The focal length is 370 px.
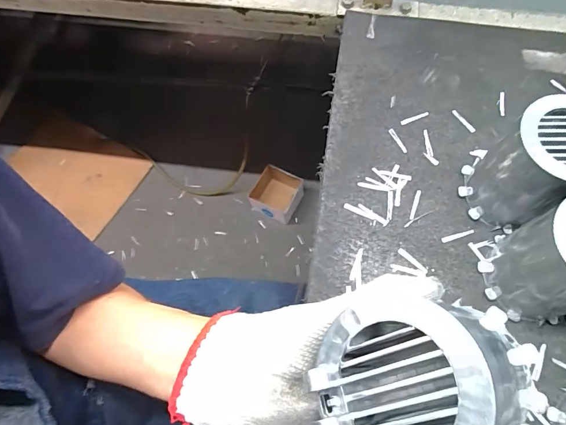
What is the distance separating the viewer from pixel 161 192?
52.38 inches

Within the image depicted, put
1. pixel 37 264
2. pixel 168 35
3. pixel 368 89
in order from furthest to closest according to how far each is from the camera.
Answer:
1. pixel 168 35
2. pixel 368 89
3. pixel 37 264

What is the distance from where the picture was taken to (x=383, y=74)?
0.49 meters

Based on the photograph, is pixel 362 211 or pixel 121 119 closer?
pixel 362 211

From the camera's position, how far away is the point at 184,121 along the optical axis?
1.37 metres

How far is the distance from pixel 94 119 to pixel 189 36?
51.8 centimetres

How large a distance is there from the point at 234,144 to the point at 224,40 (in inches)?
18.78

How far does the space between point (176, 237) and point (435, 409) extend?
1189mm

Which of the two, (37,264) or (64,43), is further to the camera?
(64,43)

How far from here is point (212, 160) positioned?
4.667 ft

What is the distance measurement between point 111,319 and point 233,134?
3.773 ft

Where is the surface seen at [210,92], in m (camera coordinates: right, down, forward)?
(-0.245, -0.410, 1.306)

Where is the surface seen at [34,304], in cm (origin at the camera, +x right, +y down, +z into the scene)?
(-16.8, 6.2, 25.8)

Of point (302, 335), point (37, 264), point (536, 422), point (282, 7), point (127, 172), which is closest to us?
point (302, 335)

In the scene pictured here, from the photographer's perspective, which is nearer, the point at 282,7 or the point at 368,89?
the point at 368,89

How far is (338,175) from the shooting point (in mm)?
435

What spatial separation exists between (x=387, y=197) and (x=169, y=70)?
56.84 inches

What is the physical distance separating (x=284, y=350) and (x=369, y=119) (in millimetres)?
337

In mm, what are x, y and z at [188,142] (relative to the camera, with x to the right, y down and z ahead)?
(-345, -255, 1404)

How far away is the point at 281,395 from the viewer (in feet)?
0.66

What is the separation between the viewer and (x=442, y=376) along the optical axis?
16.1 cm

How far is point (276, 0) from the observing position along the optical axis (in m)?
0.55

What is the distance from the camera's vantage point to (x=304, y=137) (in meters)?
1.35
